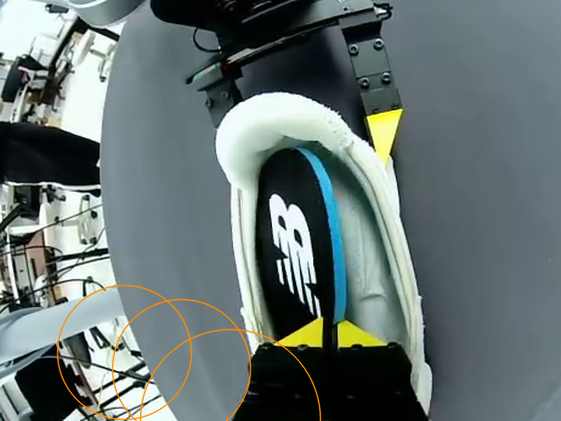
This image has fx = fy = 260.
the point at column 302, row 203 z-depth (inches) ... 4.1
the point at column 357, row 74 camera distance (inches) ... 4.7
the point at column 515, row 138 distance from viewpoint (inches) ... 4.9
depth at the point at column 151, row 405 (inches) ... 58.9
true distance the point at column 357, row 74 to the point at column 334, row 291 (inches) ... 4.4
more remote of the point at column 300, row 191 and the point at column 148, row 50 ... point at column 148, row 50
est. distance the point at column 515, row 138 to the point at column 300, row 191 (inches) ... 6.8
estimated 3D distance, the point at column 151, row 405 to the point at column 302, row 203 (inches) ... 96.6
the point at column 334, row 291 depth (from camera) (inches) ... 3.9
